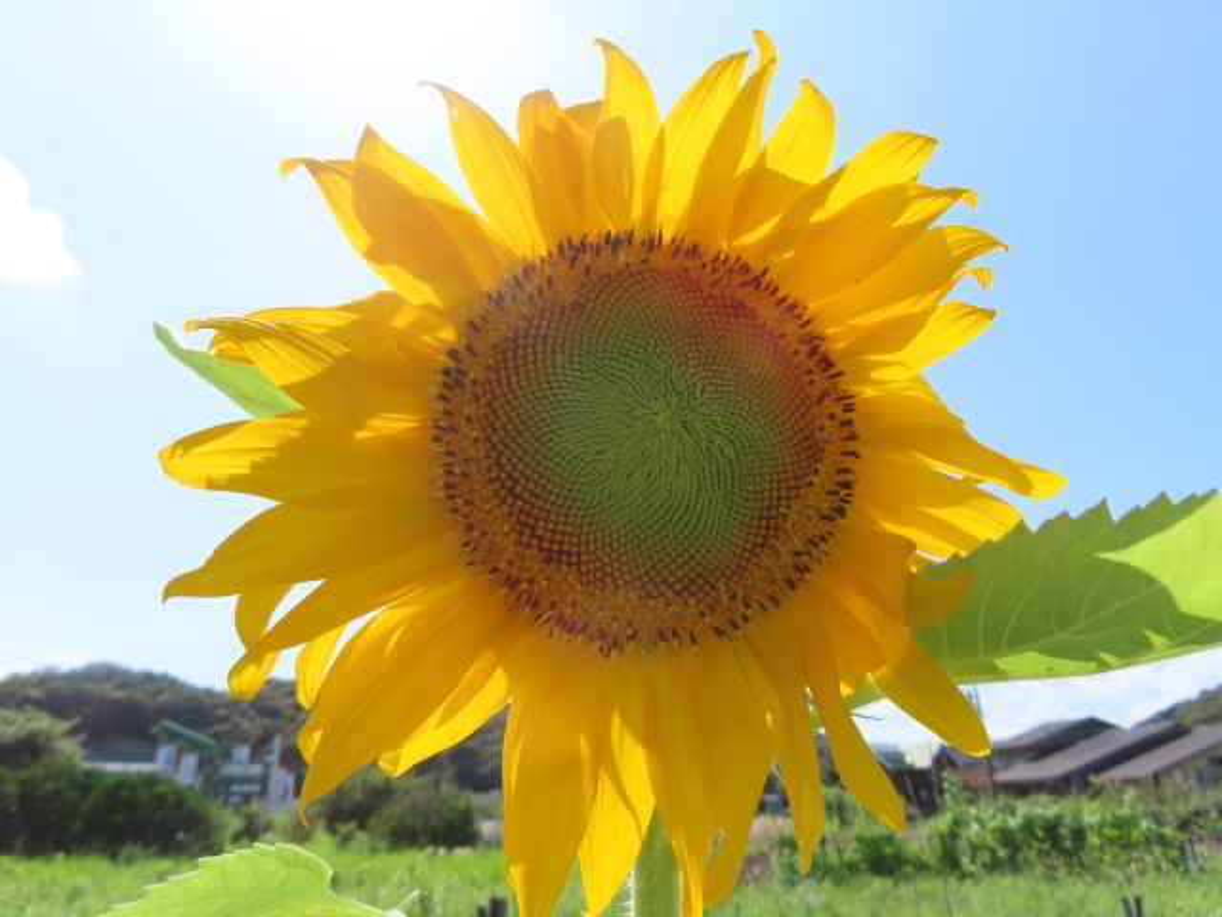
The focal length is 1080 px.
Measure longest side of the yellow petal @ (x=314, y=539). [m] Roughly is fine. 0.08 m
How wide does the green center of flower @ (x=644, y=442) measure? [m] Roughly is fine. 0.12 m
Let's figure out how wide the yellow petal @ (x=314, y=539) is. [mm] 24 mm
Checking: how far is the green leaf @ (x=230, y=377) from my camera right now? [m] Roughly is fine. 0.32 m
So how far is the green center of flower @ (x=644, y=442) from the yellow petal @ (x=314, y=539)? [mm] 102 mm
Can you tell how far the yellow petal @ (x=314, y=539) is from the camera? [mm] 308 mm
